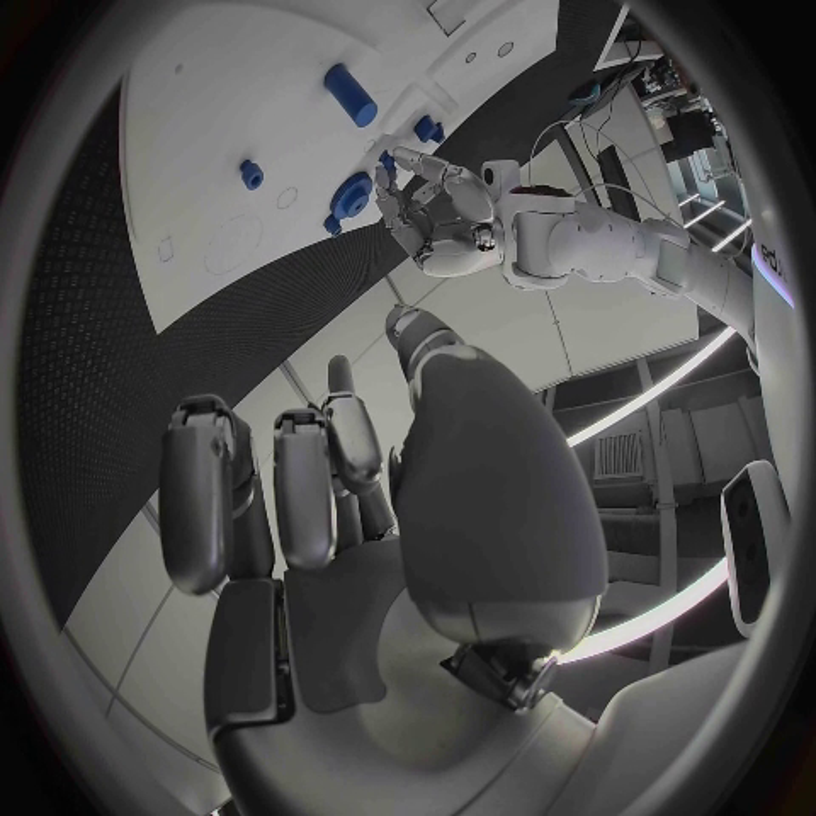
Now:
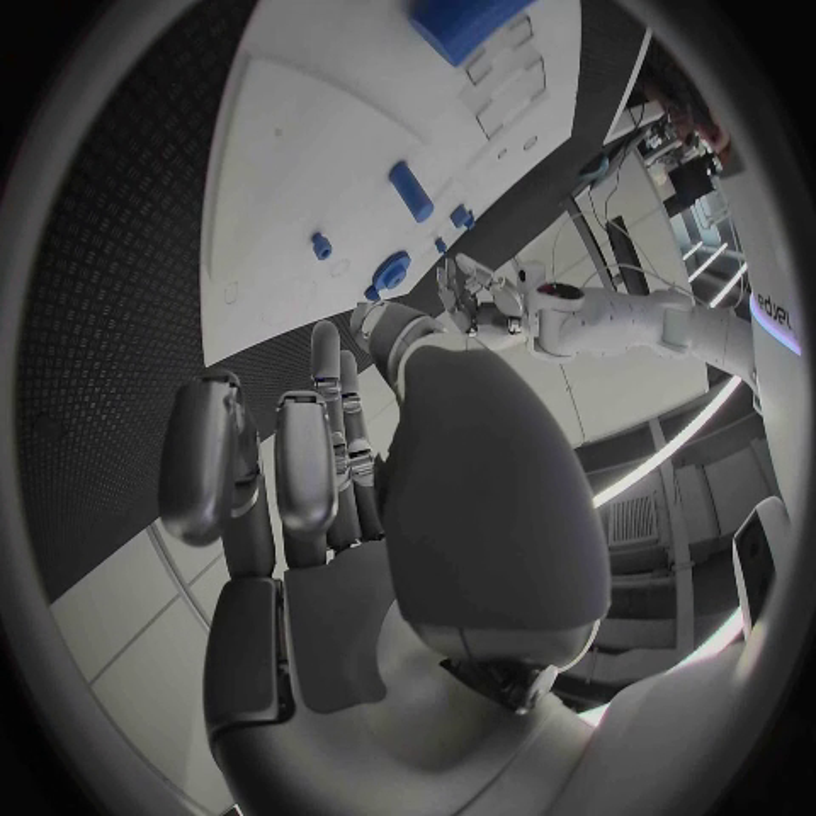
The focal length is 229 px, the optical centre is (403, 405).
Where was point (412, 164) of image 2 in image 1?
[352, 66]
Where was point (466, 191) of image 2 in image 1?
[431, 100]
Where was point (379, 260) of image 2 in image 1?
[335, 185]
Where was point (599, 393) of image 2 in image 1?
[586, 328]
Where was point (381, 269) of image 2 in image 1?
[338, 195]
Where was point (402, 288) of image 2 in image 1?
[366, 215]
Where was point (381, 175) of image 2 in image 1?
[313, 83]
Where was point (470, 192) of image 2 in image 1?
[435, 102]
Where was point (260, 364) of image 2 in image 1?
[219, 319]
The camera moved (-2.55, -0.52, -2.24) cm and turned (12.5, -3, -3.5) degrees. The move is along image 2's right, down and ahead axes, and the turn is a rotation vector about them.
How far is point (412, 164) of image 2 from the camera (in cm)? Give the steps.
In image 1: (352, 66)
Lens distortion: too large to triangulate
Estimated depth: about 15.1 cm
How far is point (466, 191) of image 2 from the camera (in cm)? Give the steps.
In image 1: (431, 100)
Lens distortion: too large to triangulate
Estimated depth: about 23.5 cm
